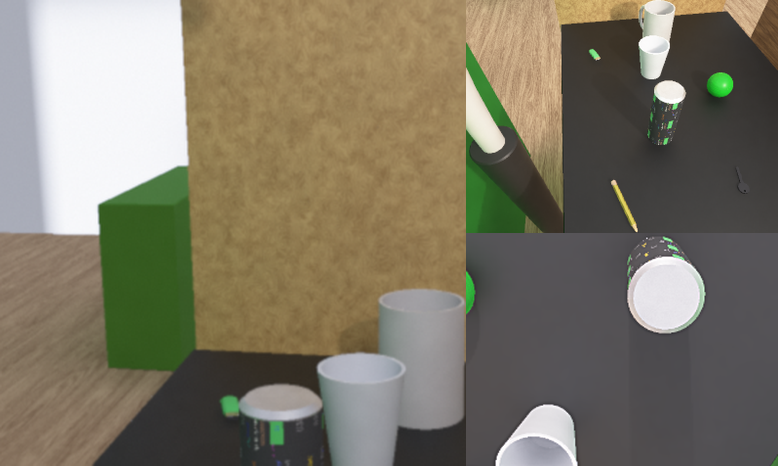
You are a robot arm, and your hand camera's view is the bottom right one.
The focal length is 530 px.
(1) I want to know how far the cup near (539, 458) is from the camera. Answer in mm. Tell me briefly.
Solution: In this image, the depth of the cup near (539, 458) is roughly 531 mm.
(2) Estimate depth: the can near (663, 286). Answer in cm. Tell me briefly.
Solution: From the viewpoint of this photo, the can near (663, 286) is 36.5 cm away.
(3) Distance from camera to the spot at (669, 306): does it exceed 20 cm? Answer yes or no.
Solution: yes
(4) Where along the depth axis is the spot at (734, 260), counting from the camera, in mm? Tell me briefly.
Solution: In this image, the depth of the spot at (734, 260) is roughly 493 mm.
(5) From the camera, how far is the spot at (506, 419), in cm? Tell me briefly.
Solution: The camera is separated from the spot at (506, 419) by 54.4 cm.
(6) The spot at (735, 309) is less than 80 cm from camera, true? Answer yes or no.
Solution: yes
